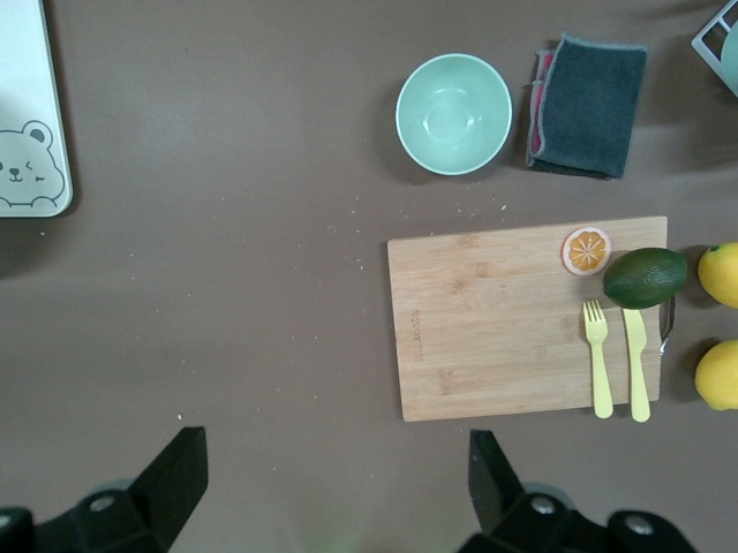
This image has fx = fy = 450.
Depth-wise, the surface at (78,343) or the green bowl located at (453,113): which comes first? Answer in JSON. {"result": "green bowl located at (453,113)"}
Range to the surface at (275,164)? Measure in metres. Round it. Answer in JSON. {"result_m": 0.53}
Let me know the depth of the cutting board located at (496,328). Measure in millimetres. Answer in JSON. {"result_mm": 548}
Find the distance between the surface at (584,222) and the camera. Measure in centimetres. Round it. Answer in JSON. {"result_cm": 52}
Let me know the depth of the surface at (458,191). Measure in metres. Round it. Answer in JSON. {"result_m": 0.53}
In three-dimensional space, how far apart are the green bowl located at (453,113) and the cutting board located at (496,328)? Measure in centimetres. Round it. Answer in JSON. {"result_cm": 26}
